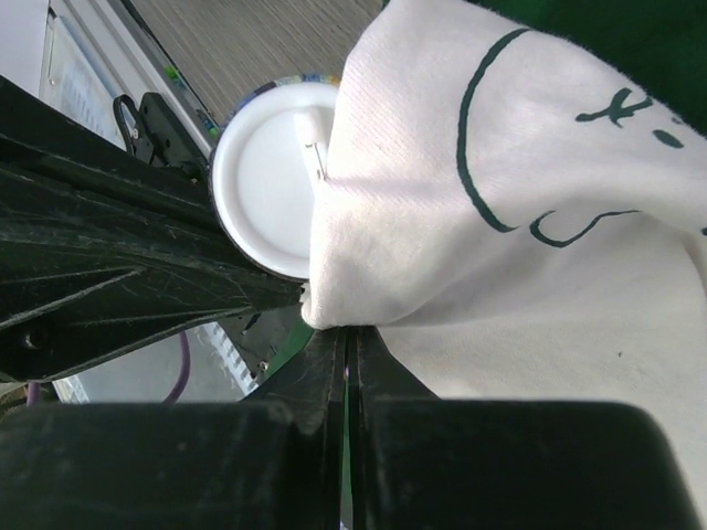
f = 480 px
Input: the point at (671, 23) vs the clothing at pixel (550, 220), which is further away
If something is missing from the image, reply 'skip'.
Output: The point at (671, 23).
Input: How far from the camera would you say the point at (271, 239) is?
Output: Approx. 10.5 cm.
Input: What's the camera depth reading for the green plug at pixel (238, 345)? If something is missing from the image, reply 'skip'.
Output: skip
